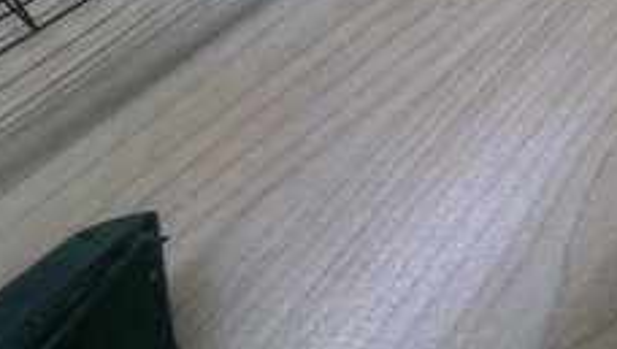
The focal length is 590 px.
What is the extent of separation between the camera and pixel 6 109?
126mm

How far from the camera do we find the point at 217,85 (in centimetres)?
12.3

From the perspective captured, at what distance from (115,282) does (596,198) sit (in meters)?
0.081

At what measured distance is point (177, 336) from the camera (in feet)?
0.323

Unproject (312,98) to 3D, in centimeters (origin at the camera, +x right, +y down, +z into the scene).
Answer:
(0.1, -1.5, 11.9)

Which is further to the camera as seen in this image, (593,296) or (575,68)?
(575,68)

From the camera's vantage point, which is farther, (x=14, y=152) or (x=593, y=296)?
(x=14, y=152)

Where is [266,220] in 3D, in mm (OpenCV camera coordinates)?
(-7, 8, 107)

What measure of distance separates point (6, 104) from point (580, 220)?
0.114 metres

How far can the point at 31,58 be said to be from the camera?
5.18 inches

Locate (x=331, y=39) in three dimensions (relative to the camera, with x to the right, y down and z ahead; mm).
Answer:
(5, -28, 126)

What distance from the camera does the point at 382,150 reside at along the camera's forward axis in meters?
0.111

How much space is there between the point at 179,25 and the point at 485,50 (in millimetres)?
65

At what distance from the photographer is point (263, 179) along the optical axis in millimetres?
111

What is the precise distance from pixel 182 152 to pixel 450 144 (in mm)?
51

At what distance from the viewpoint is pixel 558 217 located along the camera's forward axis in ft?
0.328

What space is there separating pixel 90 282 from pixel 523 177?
0.243ft

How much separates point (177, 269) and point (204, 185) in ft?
0.054

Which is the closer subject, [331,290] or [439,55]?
[331,290]

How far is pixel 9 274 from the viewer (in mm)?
106

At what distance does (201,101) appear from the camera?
12.1 centimetres
